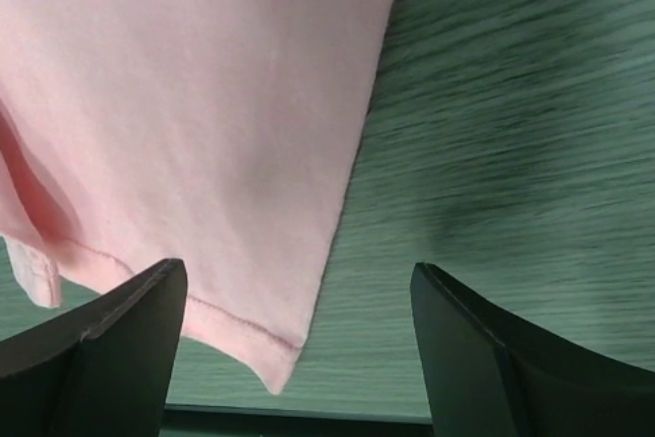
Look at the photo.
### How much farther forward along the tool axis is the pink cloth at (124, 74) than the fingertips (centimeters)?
about 5.1cm

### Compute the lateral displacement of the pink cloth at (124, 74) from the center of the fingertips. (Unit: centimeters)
left: 5.2cm

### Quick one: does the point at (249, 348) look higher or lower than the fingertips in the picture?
lower

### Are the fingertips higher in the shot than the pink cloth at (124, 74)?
no

